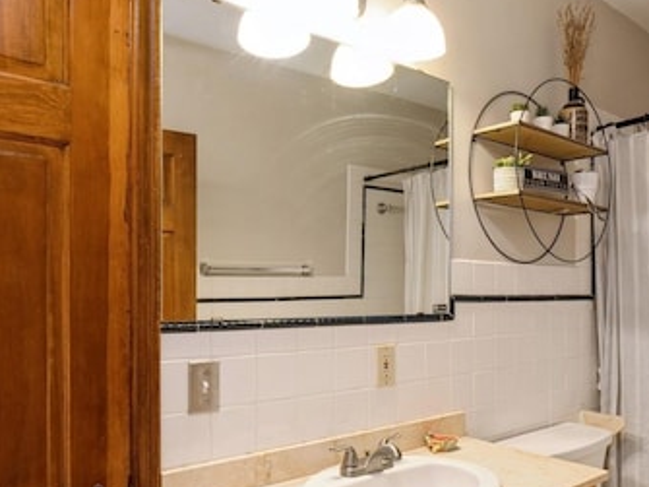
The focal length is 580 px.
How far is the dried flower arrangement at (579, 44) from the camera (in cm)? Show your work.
Edge pixels: (578, 3), (572, 85)
Real size ≈ 29.3 cm
Size in pixels = sqrt((578 - 572)^2 + (85 - 3)^2) = 82 px
Depth = focal length * real size / size in pixels = 580 * 29.3 / 82 = 207.2 cm
